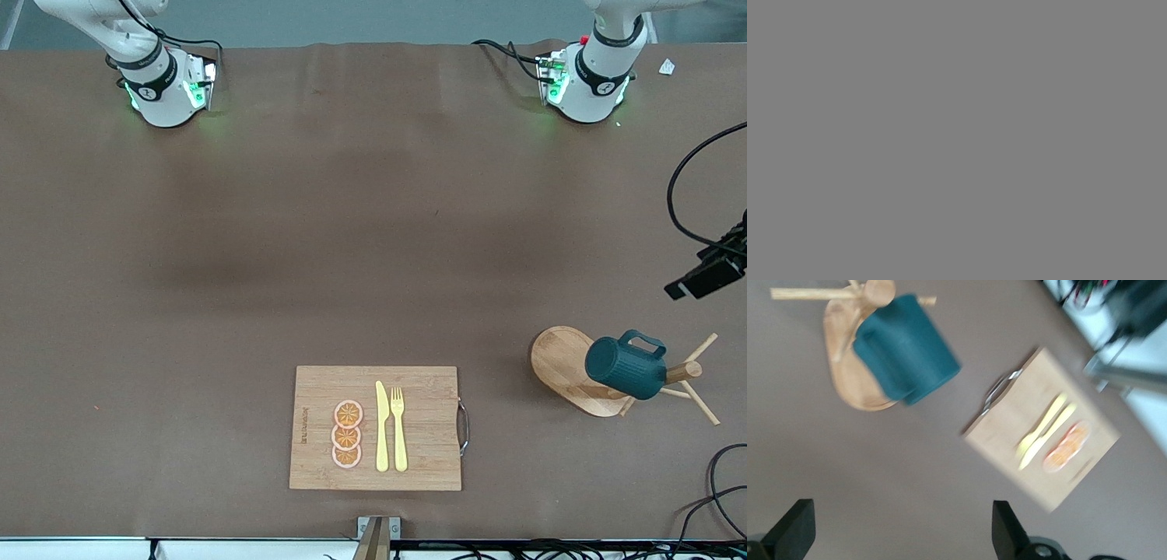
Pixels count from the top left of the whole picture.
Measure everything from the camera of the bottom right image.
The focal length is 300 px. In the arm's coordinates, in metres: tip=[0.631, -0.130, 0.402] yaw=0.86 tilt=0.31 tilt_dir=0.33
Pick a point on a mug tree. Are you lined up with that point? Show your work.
Mug tree: pixel (854, 374)
Where the gripper would land: (856, 388)
Offset right in the image ≈ -0.002 m
Offset up in the image ≈ 0.025 m
Image right, in the arm's axes = (cos(yaw), sin(yaw)) = (cos(0.86), sin(0.86)) = (0.652, 0.758)
Image up, in the arm's axes = (-sin(yaw), cos(yaw)) = (-0.758, 0.652)
Move = offset right * image right + offset up * image up = -0.002 * (0.652, 0.758) + 0.025 * (-0.758, 0.652) = (-0.020, 0.015) m
New position = tip + move = (0.631, -0.130) + (-0.020, 0.015) = (0.611, -0.115) m
Length of the move = sqrt((-0.020)^2 + 0.015^2) = 0.025 m
Lined up (within 0.02 m)? 0.025 >= 0.02, so no
